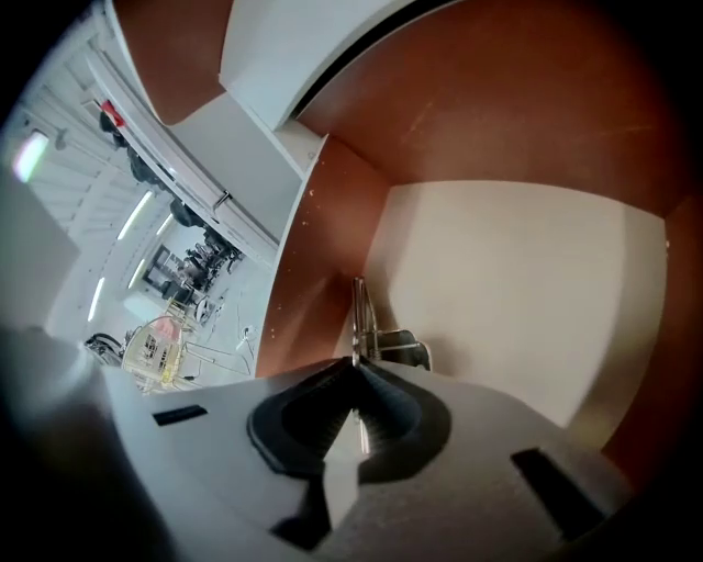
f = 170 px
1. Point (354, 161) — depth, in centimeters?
14.9 cm
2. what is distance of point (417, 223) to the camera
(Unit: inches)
6.1 in
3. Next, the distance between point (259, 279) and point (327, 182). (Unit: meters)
1.942 m
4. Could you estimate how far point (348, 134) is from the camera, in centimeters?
12.6 cm
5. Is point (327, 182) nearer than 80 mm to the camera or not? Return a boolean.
False
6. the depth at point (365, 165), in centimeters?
15.7 cm
